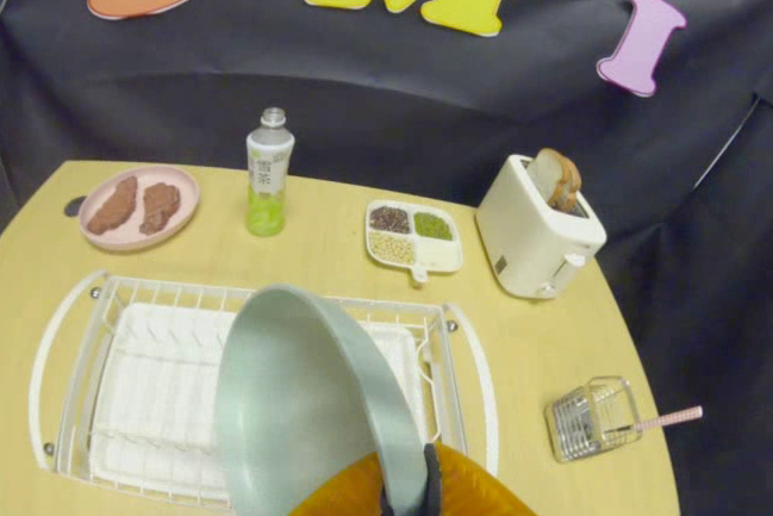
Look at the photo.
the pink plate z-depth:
0.49 m
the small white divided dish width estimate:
0.16 m
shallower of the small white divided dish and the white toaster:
the white toaster
